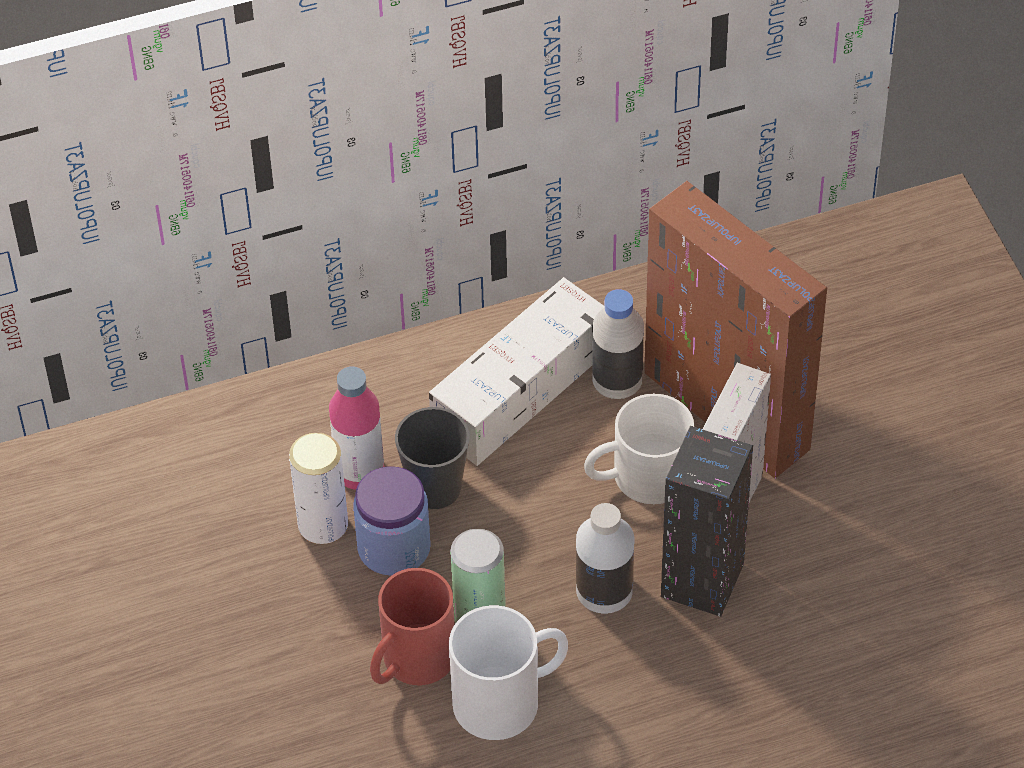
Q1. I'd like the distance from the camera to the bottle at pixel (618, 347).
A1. Approx. 329cm

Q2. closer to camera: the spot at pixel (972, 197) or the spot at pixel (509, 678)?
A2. The spot at pixel (509, 678)

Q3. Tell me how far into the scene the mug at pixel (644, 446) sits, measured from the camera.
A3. Approx. 331cm

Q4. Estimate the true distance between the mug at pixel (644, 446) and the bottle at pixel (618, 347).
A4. Approx. 11cm

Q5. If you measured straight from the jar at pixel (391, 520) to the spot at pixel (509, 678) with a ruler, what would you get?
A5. Approx. 23cm

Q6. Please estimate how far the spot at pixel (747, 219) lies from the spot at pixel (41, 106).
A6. Approx. 98cm

